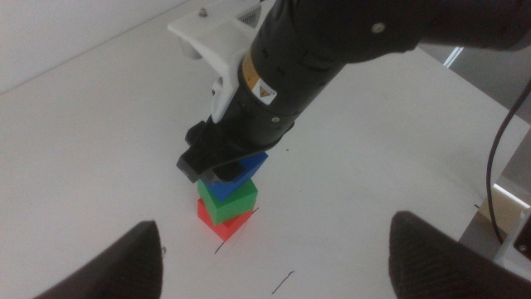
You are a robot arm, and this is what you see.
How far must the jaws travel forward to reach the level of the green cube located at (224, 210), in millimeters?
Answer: 266
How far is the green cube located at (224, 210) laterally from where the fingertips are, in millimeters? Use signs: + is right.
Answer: -49
